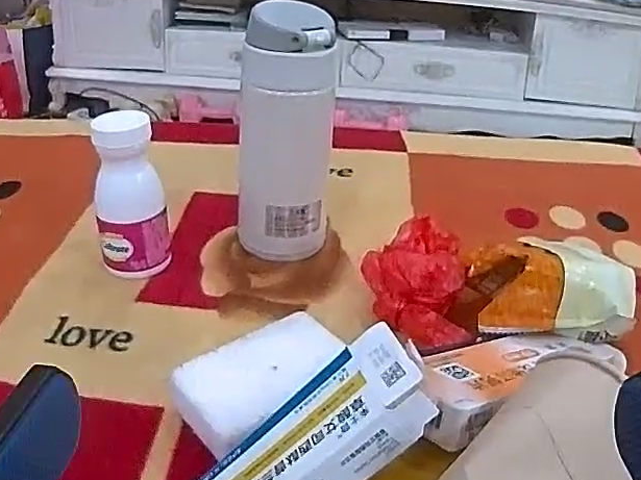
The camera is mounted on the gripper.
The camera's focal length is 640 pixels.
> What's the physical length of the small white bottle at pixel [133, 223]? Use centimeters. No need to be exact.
11 centimeters
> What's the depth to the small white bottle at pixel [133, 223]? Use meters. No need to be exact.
0.41 meters
